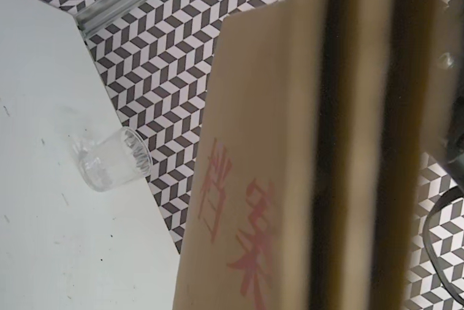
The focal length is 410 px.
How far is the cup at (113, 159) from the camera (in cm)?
55.2
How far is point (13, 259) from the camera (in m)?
0.430
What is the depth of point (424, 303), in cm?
74.0
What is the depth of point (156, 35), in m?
0.770
